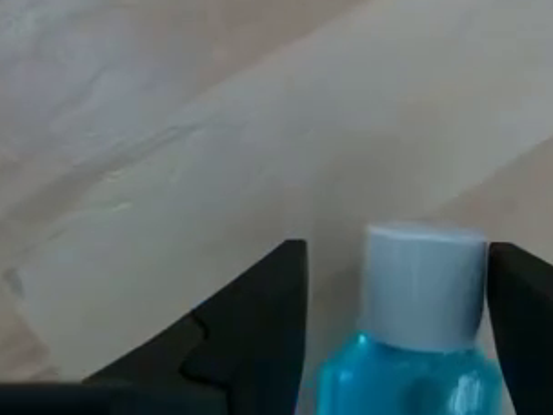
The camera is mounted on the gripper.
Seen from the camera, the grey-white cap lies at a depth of ten centimetres.
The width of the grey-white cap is two centimetres.
